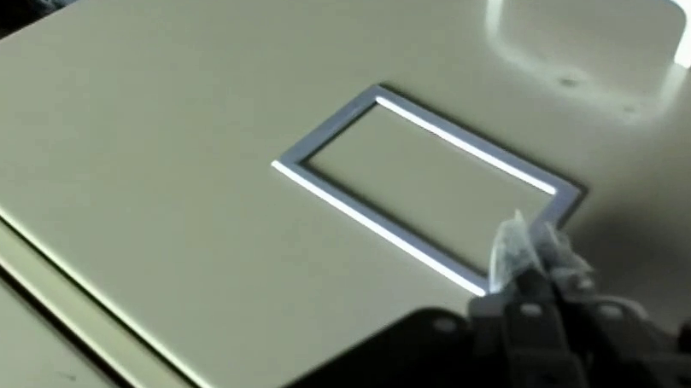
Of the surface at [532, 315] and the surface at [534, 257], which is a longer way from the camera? the surface at [534, 257]
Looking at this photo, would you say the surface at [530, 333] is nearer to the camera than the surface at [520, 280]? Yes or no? yes
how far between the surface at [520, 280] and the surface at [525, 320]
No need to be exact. 24 millimeters
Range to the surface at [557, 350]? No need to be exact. 103 millimeters
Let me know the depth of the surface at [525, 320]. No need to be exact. 120 millimeters
